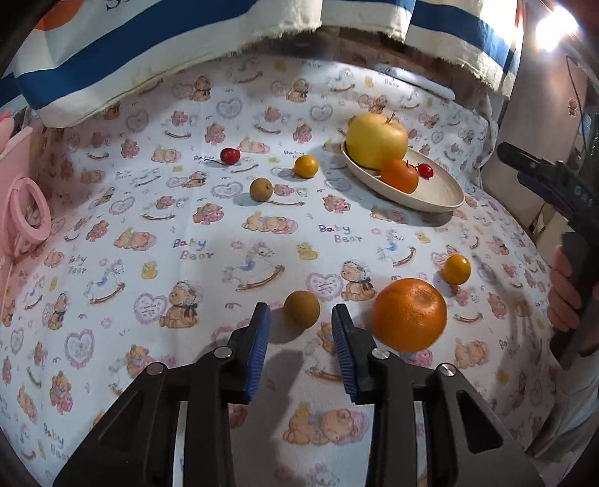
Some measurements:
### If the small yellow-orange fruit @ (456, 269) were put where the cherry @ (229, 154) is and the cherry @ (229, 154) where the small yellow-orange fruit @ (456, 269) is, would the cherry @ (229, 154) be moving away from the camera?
no

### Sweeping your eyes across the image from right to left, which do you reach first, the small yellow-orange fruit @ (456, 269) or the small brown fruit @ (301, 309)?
the small yellow-orange fruit

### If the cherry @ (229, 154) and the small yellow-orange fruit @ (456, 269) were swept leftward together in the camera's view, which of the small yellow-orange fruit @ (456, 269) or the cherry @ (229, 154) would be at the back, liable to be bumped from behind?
the small yellow-orange fruit

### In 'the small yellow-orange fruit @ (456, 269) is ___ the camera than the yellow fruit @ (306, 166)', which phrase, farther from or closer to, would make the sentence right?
closer to

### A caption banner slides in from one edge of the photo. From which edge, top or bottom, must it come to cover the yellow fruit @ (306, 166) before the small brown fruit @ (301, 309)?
top

